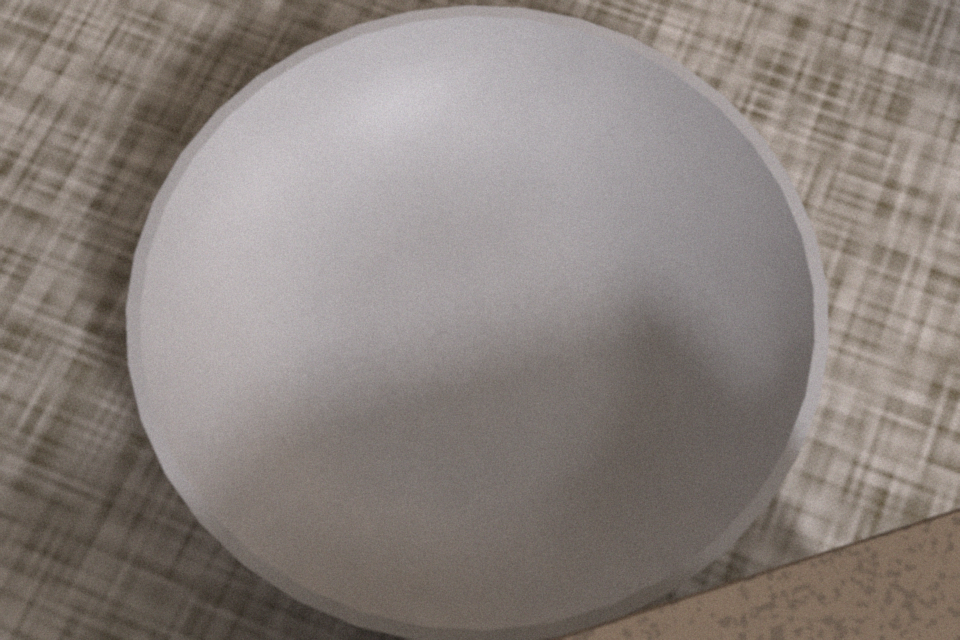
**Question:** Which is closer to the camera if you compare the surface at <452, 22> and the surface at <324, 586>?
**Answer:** the surface at <324, 586>

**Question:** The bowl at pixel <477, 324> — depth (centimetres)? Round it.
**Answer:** 39 cm

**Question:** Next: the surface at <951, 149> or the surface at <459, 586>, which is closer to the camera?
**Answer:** the surface at <459, 586>

